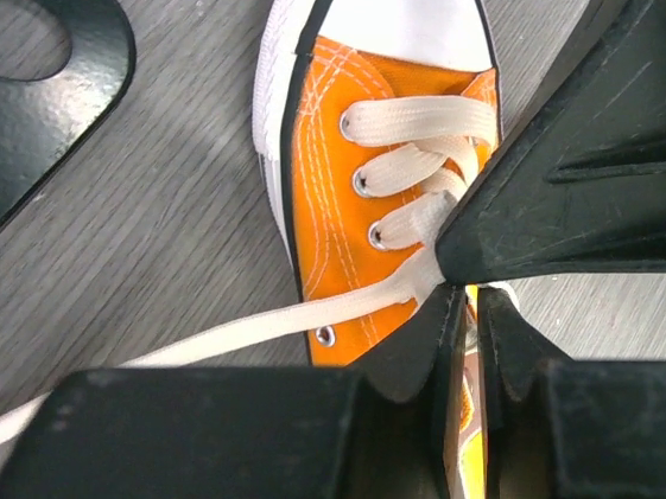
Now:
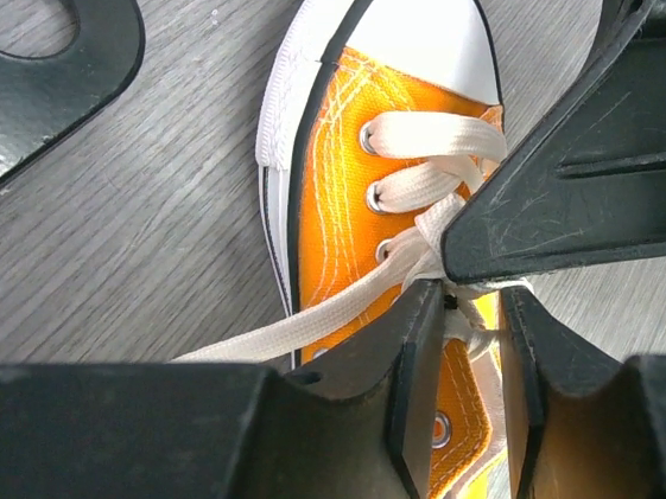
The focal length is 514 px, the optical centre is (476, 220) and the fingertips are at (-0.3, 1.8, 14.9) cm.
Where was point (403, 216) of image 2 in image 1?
[388, 199]
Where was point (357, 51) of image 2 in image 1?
[329, 40]
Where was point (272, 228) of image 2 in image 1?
[273, 210]
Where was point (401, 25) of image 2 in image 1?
[373, 5]
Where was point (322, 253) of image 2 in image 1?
[314, 238]
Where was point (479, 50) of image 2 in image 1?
[463, 14]
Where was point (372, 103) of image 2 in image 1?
[347, 92]
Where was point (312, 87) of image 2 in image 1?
[291, 79]
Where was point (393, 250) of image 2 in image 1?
[384, 232]
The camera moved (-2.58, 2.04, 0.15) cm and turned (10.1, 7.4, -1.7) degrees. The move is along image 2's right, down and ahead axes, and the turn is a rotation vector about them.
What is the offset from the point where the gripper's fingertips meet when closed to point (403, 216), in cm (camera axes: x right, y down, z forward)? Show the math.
Same point in image 1: (388, 199)
Lens distortion: small
Corrected for the turn = (388, 199) rotated by (-10.1, -7.4, 1.7) degrees = (316, 287)
Disparity in x = 316 − 403 = -87 px
Pixels from centre = 316 − 476 = -160 px
Depth = (focal length × move right − pixels from centre × move ahead) / disparity = (514 × (-2.58) − (-160) × 0.15) / (-87) = (-1326.12 − (-24)) / (-87) = -1302.12 / (-87) = 15.0 cm
Right of the camera = (x − centre x) × depth / focal length = (403 − 476) × 15.0 / 514 = -2.1 cm
Down from the camera = (y − centre y) × depth / focal length = (216 − 220) × 15.0 / 514 = -0.1 cm
From the fingertips = (right, down, depth) − fingertips = (-2.1, -0.1, 15.0) − (-0.3, 1.8, 14.9) = (-1.8, -1.9, 0.1) cm
Between the fingers? no
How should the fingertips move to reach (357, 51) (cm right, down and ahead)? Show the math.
Same point in image 1: (329, 40)
Lens distortion: small
Corrected for the turn = (329, 40) rotated by (-10.1, -7.4, 1.7) degrees = (267, 126)
Disparity in x = 267 − 357 = -90 px
Pixels from centre = 267 − 476 = -209 px
Depth = (focal length × move right − pixels from centre × move ahead) / disparity = (514 × (-2.58) − (-209) × 0.15) / (-90) = (-1326.12 − (-31.35)) / (-90) = -1294.77 / (-90) = 14.4 cm
Right of the camera = (x − centre x) × depth / focal length = (357 − 476) × 14.4 / 514 = -3.3 cm
Down from the camera = (y − centre y) × depth / focal length = (51 − 220) × 14.4 / 514 = -4.7 cm
From the fingertips = (right, down, depth) − fingertips = (-3.3, -4.7, 14.4) − (-0.3, 1.8, 14.9) = (-3.0, -6.5, -0.5) cm
Between the fingers? no
